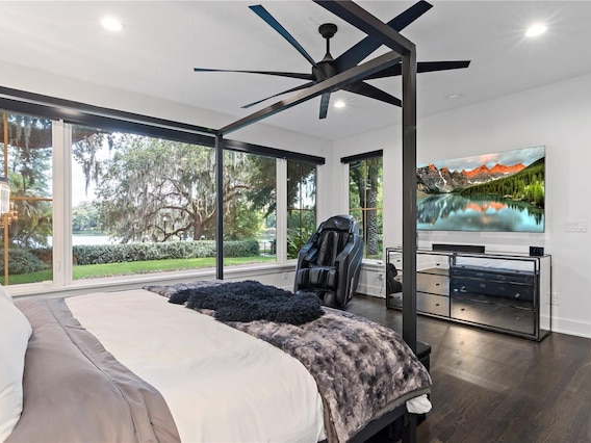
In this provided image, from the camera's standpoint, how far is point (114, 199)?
3672 millimetres

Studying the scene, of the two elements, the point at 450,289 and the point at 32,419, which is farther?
the point at 450,289

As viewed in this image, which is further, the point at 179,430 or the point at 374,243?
the point at 374,243

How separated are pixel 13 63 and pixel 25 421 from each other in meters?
3.40

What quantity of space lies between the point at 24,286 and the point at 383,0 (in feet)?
12.7

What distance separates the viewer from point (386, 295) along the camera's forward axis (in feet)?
14.6

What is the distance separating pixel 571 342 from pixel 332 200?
12.0 ft

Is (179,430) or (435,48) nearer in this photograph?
(179,430)

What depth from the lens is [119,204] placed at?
3707mm

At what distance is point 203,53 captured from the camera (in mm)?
2773

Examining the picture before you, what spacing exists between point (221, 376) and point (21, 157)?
3.27 metres

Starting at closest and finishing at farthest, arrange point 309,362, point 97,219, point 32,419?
point 32,419 < point 309,362 < point 97,219

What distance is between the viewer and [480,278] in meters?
3.60

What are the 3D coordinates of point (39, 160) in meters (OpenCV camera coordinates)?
(-2.48, -0.59, 3.16)

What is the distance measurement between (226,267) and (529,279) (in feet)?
11.7

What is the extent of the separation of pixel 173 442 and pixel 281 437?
1.12ft

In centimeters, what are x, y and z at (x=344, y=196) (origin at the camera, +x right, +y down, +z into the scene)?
(86, -44, 564)

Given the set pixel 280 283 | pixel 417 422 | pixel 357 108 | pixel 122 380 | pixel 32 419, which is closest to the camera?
pixel 32 419

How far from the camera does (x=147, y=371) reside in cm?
112

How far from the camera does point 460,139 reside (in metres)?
4.18

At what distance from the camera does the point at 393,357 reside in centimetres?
150

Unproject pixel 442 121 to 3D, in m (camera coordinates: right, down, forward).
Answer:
(1.97, -1.34, 4.36)

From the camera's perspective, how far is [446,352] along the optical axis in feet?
9.59
